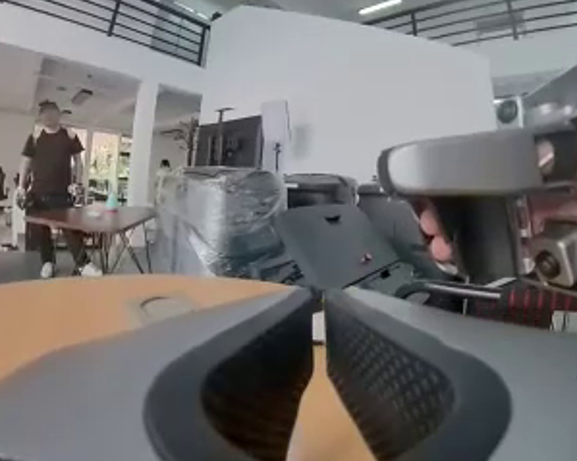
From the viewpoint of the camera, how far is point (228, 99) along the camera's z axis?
4.445m

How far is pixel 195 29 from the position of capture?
5011 mm

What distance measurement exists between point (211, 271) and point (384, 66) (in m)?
2.636

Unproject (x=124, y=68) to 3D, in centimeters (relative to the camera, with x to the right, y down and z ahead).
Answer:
(-276.6, -244.4, 393.9)

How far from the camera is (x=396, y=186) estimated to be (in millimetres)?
151

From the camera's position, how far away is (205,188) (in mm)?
1624

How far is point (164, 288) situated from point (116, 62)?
464.9cm

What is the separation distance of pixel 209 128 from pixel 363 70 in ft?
7.616

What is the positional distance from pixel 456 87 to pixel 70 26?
5341 mm

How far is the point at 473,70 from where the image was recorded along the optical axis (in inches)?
82.12

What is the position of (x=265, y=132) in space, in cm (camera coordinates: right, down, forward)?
(-28.5, -112.8, 324.9)

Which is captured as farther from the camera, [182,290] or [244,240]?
[244,240]

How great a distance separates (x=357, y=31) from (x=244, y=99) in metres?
2.109

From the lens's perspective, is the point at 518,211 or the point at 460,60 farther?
the point at 460,60

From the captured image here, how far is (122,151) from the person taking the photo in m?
9.215

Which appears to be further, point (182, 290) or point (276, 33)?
point (276, 33)

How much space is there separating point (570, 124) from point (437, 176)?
0.087 meters

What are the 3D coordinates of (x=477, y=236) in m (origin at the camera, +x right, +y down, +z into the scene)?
(0.133, 0.011, 0.187)

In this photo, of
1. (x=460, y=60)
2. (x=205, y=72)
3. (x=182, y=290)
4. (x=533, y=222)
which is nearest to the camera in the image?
(x=533, y=222)

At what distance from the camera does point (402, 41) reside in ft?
8.070

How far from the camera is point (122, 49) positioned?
381.3 centimetres

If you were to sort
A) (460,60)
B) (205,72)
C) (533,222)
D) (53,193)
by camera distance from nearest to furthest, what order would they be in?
(533,222)
(460,60)
(53,193)
(205,72)

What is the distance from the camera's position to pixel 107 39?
3.594 meters
